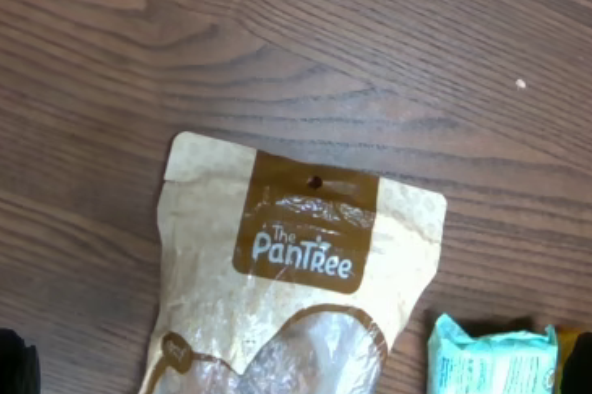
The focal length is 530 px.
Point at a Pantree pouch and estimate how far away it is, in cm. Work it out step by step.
Location: (302, 242)
Opposite edges: (161, 301), (389, 345)
Size in pixels = sqrt((389 - 161)**2 + (345 - 301)**2) = 232 px
Real size ~ 12.6 cm
Distance = focal length * real size / size in pixels = 530 * 12.6 / 232 = 28.8 cm
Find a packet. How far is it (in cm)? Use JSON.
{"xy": [493, 372], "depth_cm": 28.9}
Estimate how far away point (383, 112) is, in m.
0.301
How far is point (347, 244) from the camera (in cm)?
27.6
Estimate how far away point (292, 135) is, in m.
0.295
